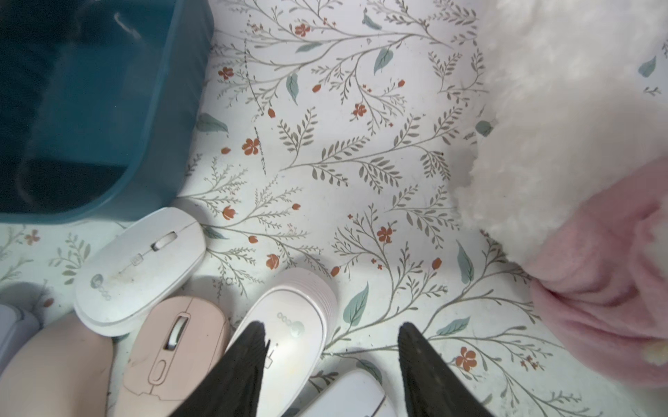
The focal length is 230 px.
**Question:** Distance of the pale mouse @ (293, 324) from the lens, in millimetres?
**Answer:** It's 158 millimetres away.

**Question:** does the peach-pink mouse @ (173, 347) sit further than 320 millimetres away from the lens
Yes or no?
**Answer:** no

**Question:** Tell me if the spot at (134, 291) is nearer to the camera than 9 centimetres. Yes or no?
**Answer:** no

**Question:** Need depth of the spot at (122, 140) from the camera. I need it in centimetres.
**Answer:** I'd estimate 21 centimetres.

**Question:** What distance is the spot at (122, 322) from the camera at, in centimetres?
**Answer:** Around 16 centimetres.

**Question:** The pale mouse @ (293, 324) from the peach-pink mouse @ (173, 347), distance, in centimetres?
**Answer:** Around 8 centimetres.

